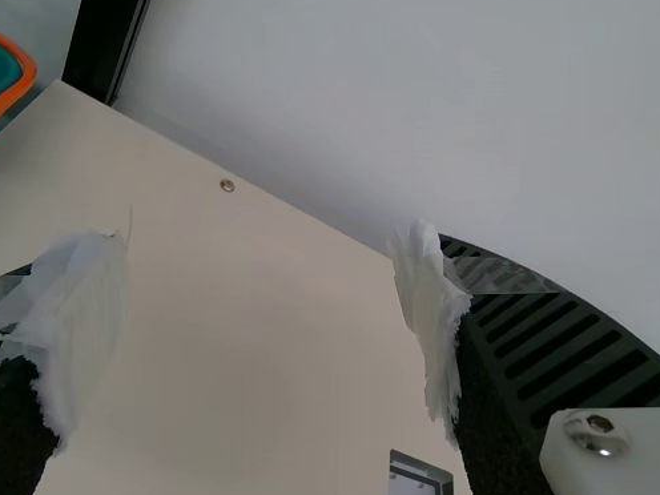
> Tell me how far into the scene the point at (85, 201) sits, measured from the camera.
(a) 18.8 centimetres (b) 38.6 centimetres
(b) 38.6 centimetres
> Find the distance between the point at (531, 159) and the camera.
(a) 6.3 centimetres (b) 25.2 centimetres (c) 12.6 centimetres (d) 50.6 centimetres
(d) 50.6 centimetres
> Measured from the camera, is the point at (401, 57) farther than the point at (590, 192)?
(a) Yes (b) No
(b) No
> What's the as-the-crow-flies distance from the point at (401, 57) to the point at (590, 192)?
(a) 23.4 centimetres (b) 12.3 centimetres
(a) 23.4 centimetres
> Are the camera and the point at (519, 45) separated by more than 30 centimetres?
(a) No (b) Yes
(b) Yes
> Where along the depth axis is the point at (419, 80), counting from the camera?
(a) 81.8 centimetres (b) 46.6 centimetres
(b) 46.6 centimetres
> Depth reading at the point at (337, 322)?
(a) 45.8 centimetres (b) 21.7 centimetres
(a) 45.8 centimetres
